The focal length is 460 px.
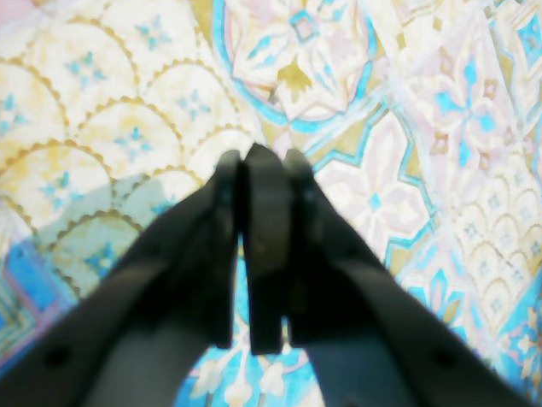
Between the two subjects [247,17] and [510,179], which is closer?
[247,17]

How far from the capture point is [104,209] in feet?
0.501

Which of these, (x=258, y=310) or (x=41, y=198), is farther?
(x=41, y=198)

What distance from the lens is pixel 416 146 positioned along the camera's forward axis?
0.790ft

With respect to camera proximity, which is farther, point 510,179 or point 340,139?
point 510,179

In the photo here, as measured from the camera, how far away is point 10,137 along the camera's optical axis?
137 millimetres

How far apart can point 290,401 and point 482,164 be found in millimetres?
176

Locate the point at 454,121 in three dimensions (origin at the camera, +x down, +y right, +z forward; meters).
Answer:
(-0.045, 0.101, 0.259)

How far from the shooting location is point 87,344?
0.065 m

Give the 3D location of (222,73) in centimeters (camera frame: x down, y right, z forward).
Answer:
(-5.0, -1.9, 17.7)

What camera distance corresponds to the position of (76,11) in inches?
5.79

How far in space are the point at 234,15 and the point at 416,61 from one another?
108 mm

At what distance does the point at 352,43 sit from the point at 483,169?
12.0 centimetres

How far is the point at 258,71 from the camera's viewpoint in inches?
7.31

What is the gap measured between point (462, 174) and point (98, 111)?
20.0 centimetres

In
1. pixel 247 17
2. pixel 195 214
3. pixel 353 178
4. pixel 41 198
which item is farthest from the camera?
pixel 353 178

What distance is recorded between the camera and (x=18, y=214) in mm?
138

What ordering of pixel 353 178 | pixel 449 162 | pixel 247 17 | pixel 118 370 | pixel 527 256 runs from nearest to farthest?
pixel 118 370 → pixel 247 17 → pixel 353 178 → pixel 449 162 → pixel 527 256

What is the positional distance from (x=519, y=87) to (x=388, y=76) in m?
0.122

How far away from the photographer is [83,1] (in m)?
0.148

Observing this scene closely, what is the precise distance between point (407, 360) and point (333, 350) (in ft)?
0.081

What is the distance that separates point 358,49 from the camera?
0.216m

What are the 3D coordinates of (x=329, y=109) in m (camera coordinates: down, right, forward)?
(-0.041, 0.026, 0.207)
